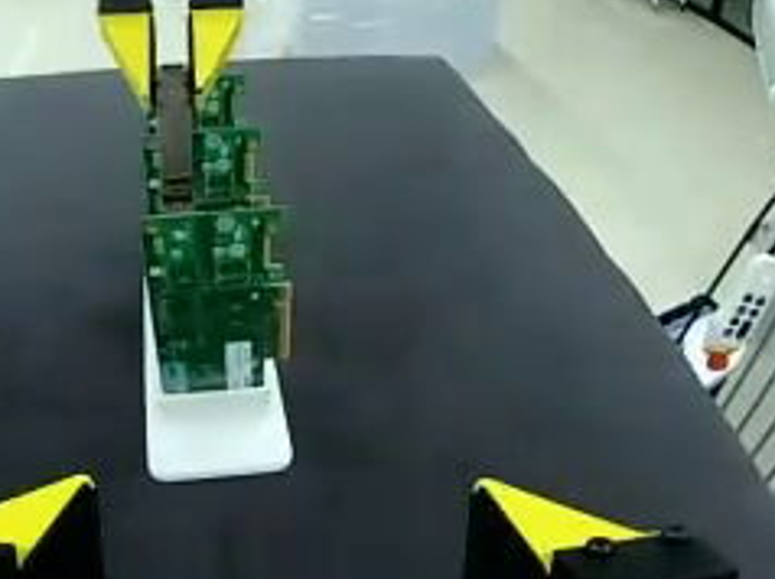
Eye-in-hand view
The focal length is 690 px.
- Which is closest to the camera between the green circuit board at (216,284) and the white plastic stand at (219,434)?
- the green circuit board
